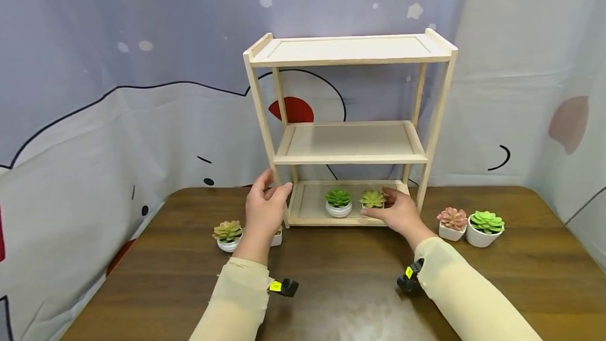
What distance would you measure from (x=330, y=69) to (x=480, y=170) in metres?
0.49

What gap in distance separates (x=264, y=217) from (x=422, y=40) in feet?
1.39

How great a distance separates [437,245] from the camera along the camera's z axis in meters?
0.47

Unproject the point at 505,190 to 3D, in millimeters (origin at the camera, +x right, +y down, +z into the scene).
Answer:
(548, 61, 740)

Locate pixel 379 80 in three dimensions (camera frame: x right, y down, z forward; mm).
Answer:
(164, -214, 622)

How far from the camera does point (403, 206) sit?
56.6cm

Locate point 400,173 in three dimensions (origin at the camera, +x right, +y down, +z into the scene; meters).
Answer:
(0.264, 0.009, 0.765)

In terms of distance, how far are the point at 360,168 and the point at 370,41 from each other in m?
0.36

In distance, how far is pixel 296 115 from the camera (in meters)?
0.69

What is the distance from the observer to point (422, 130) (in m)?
0.64

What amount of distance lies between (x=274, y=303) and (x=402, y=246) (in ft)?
0.98

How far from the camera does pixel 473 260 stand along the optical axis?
1.852 ft

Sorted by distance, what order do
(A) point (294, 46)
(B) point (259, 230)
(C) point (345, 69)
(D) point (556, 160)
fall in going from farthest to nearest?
1. (D) point (556, 160)
2. (C) point (345, 69)
3. (A) point (294, 46)
4. (B) point (259, 230)

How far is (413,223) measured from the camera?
1.754ft

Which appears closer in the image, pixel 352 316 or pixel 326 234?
pixel 352 316

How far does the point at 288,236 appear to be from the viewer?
0.68m

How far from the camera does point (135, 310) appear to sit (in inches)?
21.91

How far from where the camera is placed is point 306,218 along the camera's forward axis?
0.68 meters

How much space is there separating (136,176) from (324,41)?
544mm

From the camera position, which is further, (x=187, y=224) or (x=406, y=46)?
(x=187, y=224)

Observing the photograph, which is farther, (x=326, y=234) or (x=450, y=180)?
(x=450, y=180)

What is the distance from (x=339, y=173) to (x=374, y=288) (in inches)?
14.19

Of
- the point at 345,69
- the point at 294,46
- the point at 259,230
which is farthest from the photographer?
the point at 345,69
